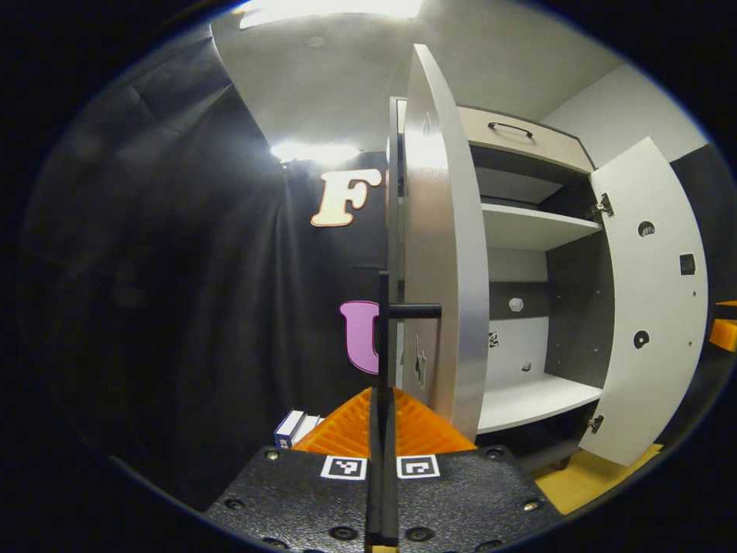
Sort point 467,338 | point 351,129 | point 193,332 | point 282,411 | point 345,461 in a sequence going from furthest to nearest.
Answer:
point 351,129, point 282,411, point 193,332, point 467,338, point 345,461

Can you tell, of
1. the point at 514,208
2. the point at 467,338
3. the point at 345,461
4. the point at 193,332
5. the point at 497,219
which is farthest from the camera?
the point at 193,332

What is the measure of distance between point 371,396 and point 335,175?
972 mm

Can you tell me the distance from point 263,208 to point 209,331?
51.4cm

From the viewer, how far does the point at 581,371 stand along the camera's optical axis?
41.3 centimetres

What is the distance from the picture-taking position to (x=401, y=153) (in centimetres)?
36.9

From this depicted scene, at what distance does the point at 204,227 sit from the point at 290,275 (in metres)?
0.38

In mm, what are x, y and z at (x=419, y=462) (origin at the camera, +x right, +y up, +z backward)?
(15, -69, -57)

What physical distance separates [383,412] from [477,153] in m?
0.53

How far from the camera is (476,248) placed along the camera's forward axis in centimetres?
10.6

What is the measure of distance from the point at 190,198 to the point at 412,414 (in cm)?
64.0

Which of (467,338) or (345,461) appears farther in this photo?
(467,338)

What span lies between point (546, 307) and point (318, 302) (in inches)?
29.81

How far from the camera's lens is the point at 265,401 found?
666mm

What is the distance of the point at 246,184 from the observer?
67.4 cm

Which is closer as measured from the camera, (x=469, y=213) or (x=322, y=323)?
(x=469, y=213)

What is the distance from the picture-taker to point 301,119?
4.171 feet

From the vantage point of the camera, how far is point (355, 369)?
0.79 m

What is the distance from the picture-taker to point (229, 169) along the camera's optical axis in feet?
1.88

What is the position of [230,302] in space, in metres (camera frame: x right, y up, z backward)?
(-0.400, -0.083, -0.630)

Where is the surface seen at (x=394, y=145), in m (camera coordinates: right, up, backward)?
(0.041, 0.258, -0.369)

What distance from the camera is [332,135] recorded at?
1.33 m
